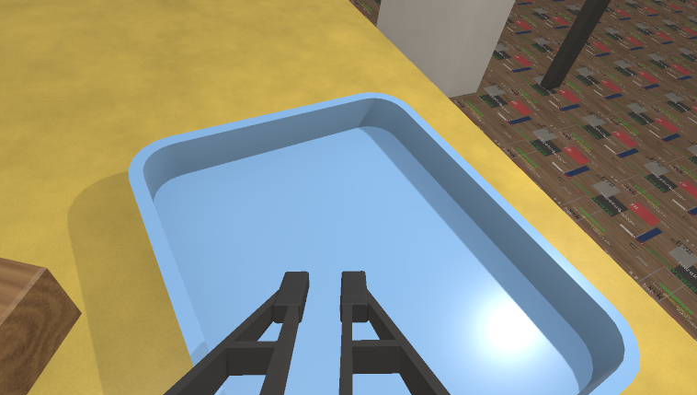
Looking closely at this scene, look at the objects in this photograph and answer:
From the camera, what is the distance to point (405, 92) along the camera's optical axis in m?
0.354

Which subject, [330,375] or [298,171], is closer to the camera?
[330,375]

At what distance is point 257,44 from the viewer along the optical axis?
373 millimetres

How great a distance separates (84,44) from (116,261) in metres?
0.220

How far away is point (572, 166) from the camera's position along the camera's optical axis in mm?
1360

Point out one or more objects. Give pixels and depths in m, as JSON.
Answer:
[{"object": "block", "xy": [13, 327], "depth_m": 0.152}, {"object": "tray", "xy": [409, 248], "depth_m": 0.238}]

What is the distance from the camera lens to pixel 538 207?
280 mm

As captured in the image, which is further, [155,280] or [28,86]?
[28,86]

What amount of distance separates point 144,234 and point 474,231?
7.55 inches

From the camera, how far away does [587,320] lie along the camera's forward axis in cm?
20.7

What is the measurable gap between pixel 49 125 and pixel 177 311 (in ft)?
0.607

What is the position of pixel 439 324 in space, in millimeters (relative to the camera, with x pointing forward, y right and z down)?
(208, 47, 65)

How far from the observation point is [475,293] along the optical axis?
22.3 centimetres

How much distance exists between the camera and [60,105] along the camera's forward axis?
0.284 metres

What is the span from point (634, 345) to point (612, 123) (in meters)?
1.697

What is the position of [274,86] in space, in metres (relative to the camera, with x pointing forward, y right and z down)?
(0.334, -0.060, -0.090)

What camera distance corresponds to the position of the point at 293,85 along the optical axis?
1.109 feet

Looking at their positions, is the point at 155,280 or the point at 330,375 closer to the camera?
the point at 330,375
